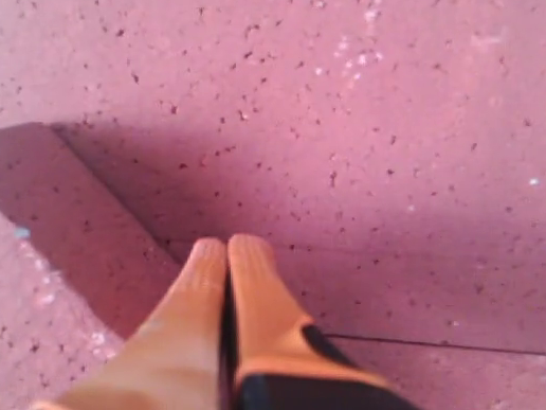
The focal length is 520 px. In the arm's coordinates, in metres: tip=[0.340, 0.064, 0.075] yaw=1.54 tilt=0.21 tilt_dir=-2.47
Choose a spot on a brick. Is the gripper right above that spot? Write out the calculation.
Brick: at (28, 275)
Spot straight below the gripper: (247, 209)
Gap right in the image ≈ -0.047 m
Gap up in the image ≈ -0.001 m
Image right, in the arm's axes = (cos(yaw), sin(yaw)) = (cos(1.54), sin(1.54)) = (0.031, 1.000)
Image up, in the arm's axes = (-sin(yaw), cos(yaw)) = (-1.000, 0.031)
Move = gap right * image right + gap up * image up = -0.047 * (0.031, 1.000) + (-0.001) * (-1.000, 0.031) = (0.000, -0.047) m
Goal = tip + move = (0.340, 0.064) + (0.000, -0.047) = (0.340, 0.017) m
Distance to move = sqrt(0.000^2 + (-0.047)^2) = 0.047 m
Lined up (within 0.02 m)? 0.047 >= 0.02, so no
